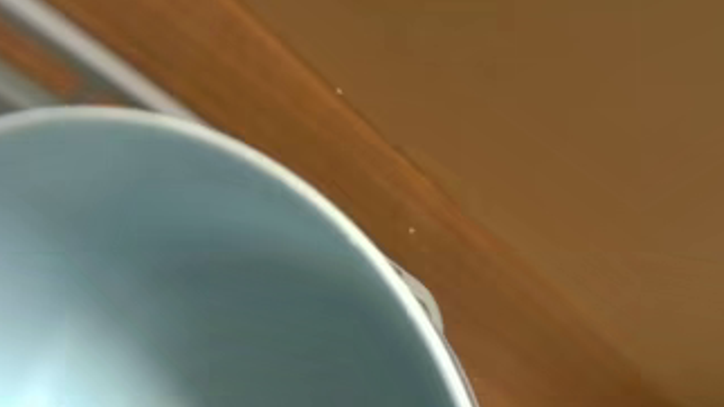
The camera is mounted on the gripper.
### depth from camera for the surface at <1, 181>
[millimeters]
About 116 millimetres

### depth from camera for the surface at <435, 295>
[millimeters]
About 583 millimetres

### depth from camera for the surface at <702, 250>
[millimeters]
About 620 millimetres

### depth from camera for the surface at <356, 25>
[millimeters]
About 516 millimetres

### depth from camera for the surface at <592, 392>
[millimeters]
About 719 millimetres

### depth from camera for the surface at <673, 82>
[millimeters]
About 480 millimetres

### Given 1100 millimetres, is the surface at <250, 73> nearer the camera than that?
Yes

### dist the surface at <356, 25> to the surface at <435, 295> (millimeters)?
About 216 millimetres

